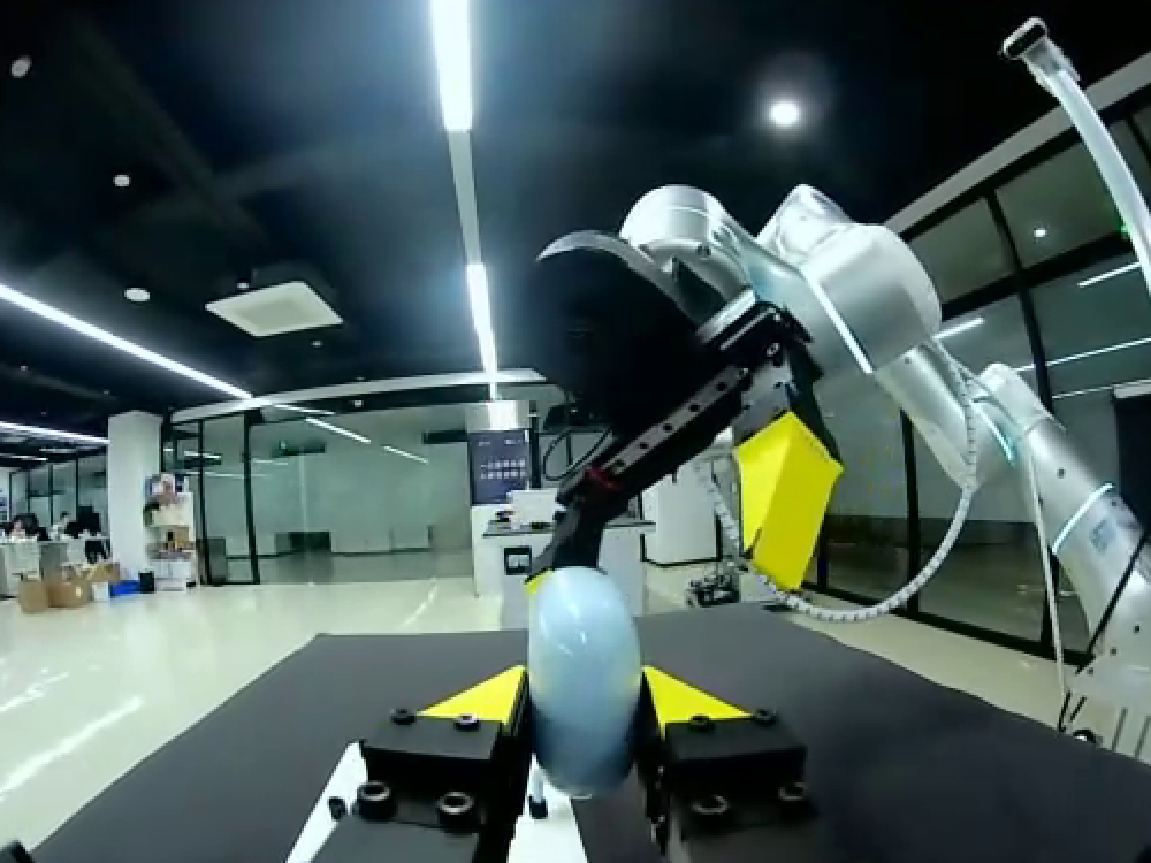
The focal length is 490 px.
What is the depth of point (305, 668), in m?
0.507
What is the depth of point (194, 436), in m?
4.645
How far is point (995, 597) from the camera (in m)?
1.859
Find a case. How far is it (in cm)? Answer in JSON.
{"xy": [581, 689], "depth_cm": 9.7}
